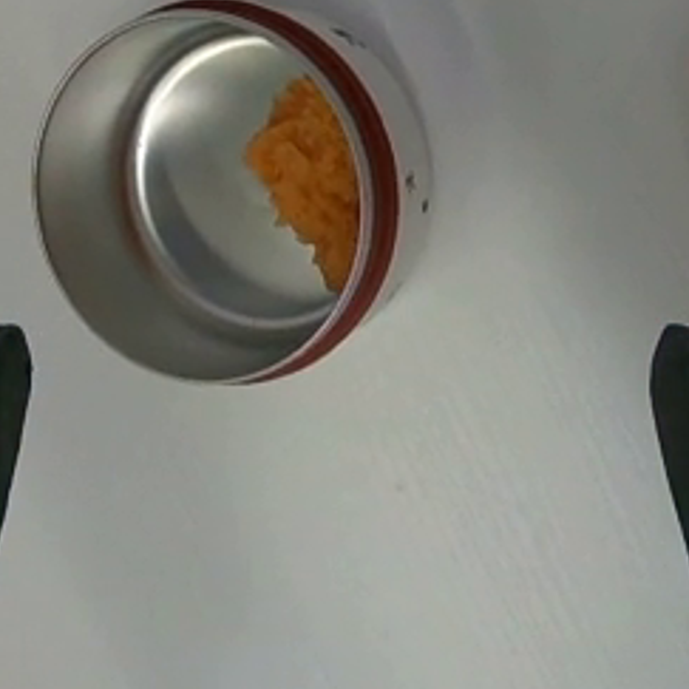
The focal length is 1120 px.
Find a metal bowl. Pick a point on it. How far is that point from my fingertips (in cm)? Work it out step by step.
Where the fingertips would meet: pixel (335, 350), depth ≈ 14.9 cm
Metal bowl: pixel (171, 256), depth ≈ 37.9 cm
Ahead = object depth − fingertip depth = 37.9 − 14.9 = 23.0 cm
Right of the fingertips ≈ -5.9 cm
Down from the fingertips ≈ -0.2 cm
Straight-line distance = √(ahead² + right² + down²) = √(23.0² + (-5.9)² + (-0.2)²) = 23.7 cm
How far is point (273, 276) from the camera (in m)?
0.369
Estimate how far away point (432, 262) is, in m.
0.354
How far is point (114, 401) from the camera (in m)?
0.406
